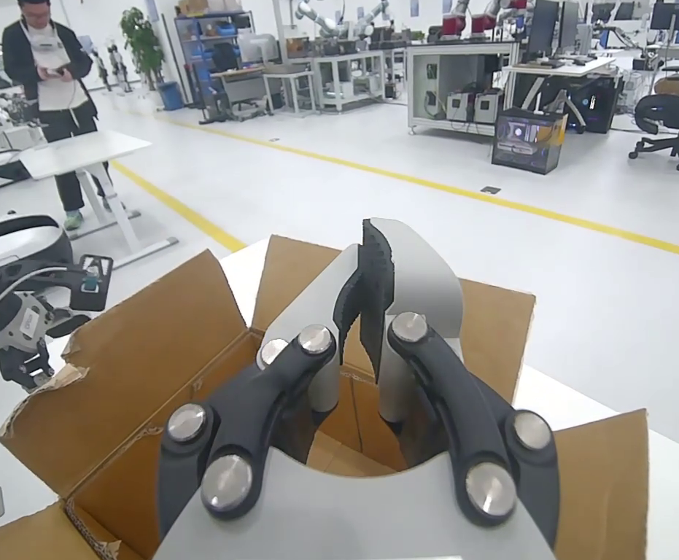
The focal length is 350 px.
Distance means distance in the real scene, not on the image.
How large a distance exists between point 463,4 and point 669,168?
2385mm

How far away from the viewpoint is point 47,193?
9.916 ft

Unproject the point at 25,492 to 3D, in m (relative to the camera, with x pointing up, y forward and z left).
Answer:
(-0.321, 0.547, 0.472)

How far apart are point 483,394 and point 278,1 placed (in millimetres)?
6254

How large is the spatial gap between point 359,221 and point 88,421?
1.98 metres

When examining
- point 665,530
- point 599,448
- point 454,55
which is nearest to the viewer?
point 599,448

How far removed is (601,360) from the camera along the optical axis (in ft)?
3.91

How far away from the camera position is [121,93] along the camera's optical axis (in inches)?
216.59

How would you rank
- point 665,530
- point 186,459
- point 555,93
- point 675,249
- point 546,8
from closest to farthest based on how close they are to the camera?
point 186,459
point 665,530
point 675,249
point 546,8
point 555,93

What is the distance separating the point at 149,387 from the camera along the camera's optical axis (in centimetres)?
36.0

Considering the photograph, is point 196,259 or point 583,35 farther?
point 583,35

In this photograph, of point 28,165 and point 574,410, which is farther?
point 28,165

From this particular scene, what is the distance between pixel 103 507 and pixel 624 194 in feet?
9.54

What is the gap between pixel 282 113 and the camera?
192.51 inches

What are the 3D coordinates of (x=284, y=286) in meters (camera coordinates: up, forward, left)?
(-0.007, 0.426, 0.066)

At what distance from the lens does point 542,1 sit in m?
2.08

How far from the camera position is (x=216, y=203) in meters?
2.65

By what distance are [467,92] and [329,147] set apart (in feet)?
4.70

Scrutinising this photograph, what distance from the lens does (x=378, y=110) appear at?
456.4 centimetres

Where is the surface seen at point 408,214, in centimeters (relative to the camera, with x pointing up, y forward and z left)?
(42.8, 220.7, -43.7)

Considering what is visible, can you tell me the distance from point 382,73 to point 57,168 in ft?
14.02

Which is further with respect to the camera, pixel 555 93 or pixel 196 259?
pixel 555 93

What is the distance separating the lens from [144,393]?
356mm
